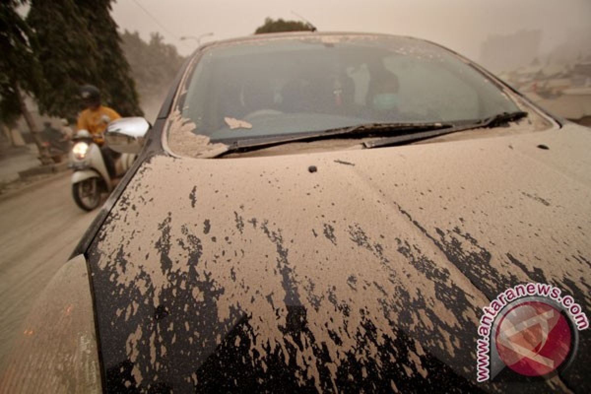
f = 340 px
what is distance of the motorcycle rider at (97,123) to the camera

403.8 cm

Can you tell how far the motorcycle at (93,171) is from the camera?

369.1 cm

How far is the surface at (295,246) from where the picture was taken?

94.4 cm

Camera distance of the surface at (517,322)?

79.9 cm

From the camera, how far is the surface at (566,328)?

77.5 cm

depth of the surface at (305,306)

83.5 cm

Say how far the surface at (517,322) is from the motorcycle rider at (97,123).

451.1 cm

